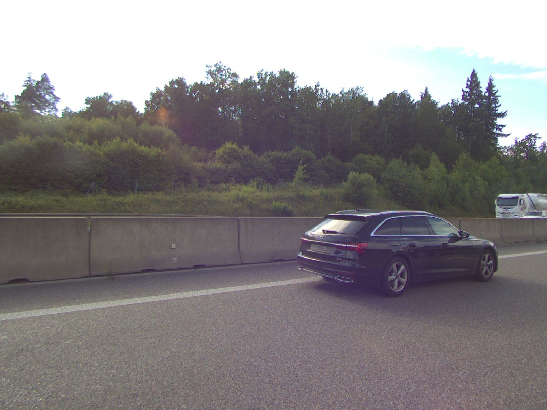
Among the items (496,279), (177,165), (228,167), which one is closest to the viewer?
(496,279)

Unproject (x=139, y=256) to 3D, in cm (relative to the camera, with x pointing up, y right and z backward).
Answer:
(-109, -297, -734)

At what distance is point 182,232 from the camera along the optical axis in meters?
7.88

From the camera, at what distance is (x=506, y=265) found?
920 cm

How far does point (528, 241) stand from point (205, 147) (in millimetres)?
60293

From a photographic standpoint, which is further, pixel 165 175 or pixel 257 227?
pixel 165 175

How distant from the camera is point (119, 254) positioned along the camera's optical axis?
7.07m

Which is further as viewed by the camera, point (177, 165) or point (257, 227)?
point (177, 165)

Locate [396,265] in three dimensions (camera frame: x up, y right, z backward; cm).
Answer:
(-102, 215, -600)

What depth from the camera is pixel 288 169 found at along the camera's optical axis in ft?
162

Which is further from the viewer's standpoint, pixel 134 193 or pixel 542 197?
pixel 542 197

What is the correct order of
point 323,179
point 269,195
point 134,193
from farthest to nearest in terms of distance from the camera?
point 323,179, point 269,195, point 134,193

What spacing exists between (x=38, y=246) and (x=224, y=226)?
3990 mm

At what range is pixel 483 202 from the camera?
58.9m

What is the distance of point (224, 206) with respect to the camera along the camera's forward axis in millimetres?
32070

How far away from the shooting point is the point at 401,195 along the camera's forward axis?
4875 centimetres

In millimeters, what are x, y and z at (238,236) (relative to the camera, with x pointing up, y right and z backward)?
(-800, -921, -8740)

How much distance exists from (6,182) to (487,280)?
34.6 m

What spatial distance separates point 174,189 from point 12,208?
15.3 m

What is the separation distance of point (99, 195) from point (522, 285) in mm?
28557

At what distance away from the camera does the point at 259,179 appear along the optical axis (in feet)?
141

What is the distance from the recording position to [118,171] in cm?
3432

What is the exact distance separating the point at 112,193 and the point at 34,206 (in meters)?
8.81
